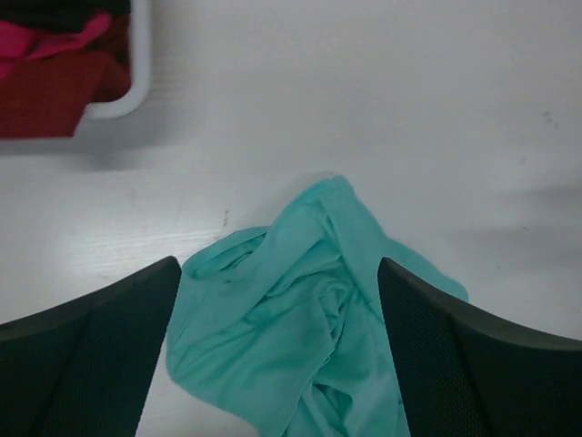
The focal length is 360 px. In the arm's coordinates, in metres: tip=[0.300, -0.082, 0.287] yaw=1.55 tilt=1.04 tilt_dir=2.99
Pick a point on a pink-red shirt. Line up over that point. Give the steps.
Pink-red shirt: at (53, 44)
Spot straight below the gripper: (238, 268)
Offset right in the image ≈ -0.166 m
Offset up in the image ≈ 0.186 m
Image right, in the arm's axes = (cos(yaw), sin(yaw)) = (cos(1.55), sin(1.55)) = (0.021, 1.000)
Image up, in the arm's axes = (-sin(yaw), cos(yaw)) = (-1.000, 0.021)
Move = offset right × image right + offset up × image up = -0.166 × (0.021, 1.000) + 0.186 × (-1.000, 0.021) = (-0.189, -0.162) m
Target = tip + move = (0.300, -0.082) + (-0.189, -0.162) = (0.111, -0.244) m
Length of the move = √((-0.189)² + (-0.162)²) = 0.249 m
Already lined up (within 0.02 m)? 0.249 ≥ 0.02, so no
